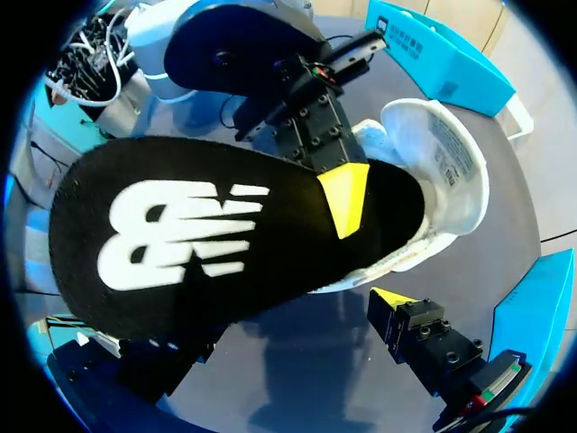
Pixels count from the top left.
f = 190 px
1. Give the depth of the point at [394, 283] relative to the camera. Tell me briefly.
About 188 millimetres from the camera.
2. the point at [305, 225] further from lens than the point at [411, 361]
(Y/N)
Y
3. Camera-to-point at [326, 318] range? Tell me briefly.
Estimated at 183 millimetres.
4. Estimate the distance from the camera to the point at [261, 179]. Tell me briefly.
Somewhere near 72 millimetres.
5. Does the point at [229, 366] sit beyond the 90 millimetres mark from the camera? (Y/N)
Y
6. Tell me the distance from the viewpoint to the point at [284, 188]. Tell me briefly.
That's 79 millimetres.
